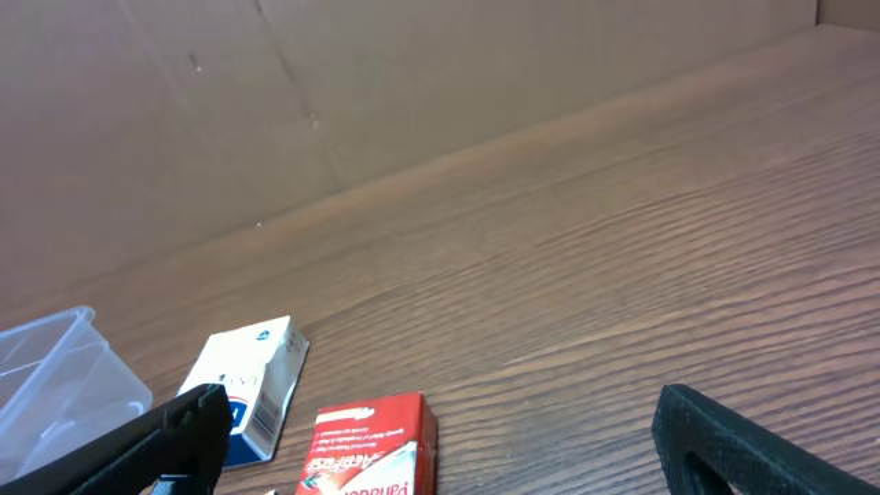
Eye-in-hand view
[request] Which way must you shift to be aligned with the red box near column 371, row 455: left or right?
[reply] left
[request] Given the gripper's current pointing direction, how far ahead of the fingertips is the red box? No need to be exact.
[reply] ~10 centimeters
[request] Say whether I should move up or down, in my camera's view, to point at the red box.
[reply] down
